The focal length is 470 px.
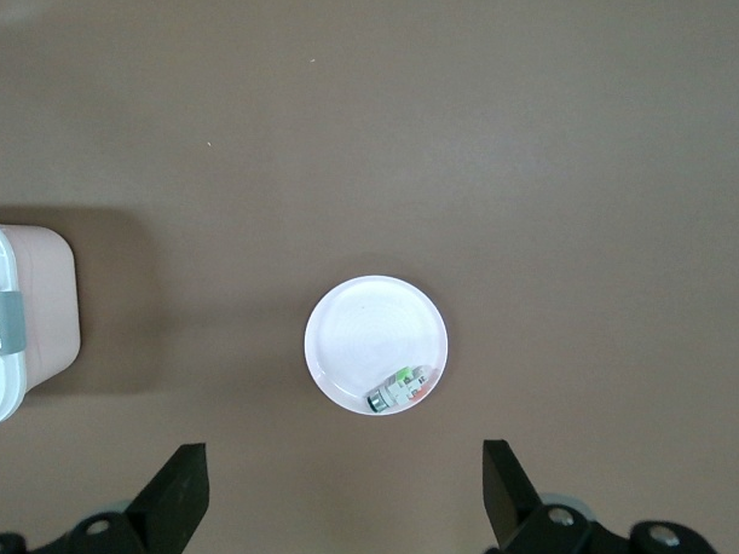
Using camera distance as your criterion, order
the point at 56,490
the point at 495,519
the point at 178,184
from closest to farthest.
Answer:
the point at 495,519
the point at 178,184
the point at 56,490

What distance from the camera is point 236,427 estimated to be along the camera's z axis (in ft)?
2.12

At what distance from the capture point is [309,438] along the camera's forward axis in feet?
2.10

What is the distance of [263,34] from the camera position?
57.9cm

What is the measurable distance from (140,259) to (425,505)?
1.675ft

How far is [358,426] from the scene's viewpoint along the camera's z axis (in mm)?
634

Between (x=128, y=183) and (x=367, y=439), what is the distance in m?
0.47

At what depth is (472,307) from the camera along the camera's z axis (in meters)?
0.60

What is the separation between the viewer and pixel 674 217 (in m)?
0.57

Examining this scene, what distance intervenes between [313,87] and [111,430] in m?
0.54

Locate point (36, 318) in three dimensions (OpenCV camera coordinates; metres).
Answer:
(-0.379, 0.048, 0.534)

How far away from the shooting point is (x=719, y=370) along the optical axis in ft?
1.95

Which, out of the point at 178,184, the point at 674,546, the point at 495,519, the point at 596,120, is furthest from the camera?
the point at 178,184

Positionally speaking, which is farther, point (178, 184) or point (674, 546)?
point (178, 184)

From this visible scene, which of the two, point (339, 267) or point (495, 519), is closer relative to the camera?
point (495, 519)

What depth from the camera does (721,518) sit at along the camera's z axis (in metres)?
0.62

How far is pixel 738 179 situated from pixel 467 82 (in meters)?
0.35

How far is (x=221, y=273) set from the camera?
621mm

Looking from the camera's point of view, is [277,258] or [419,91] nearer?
[419,91]

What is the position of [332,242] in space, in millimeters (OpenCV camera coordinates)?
(-48, -44, 606)

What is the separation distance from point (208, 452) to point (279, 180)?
388 mm

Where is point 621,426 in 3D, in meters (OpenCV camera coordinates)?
(0.334, 0.199, 0.611)

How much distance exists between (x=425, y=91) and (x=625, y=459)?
549mm
